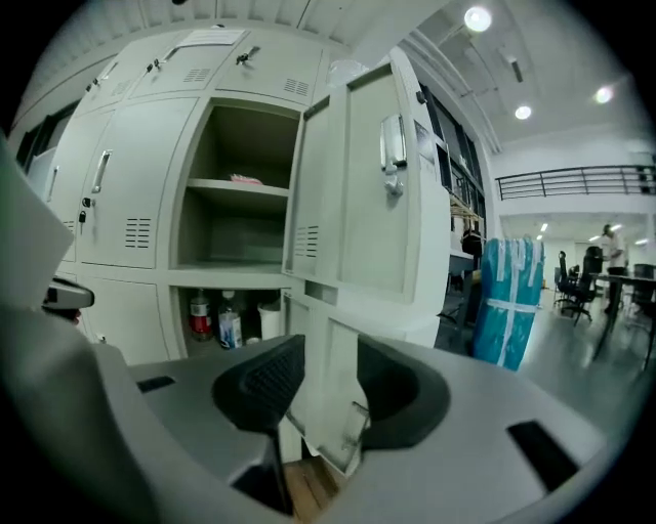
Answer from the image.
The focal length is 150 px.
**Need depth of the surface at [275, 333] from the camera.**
approximately 15.2 inches

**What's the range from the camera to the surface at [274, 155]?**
approximately 20.9 inches

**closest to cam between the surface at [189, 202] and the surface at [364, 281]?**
the surface at [364, 281]

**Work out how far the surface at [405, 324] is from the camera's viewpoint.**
approximately 16.2 inches

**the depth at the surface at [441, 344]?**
approximately 41.1 inches

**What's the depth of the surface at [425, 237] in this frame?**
approximately 16.8 inches

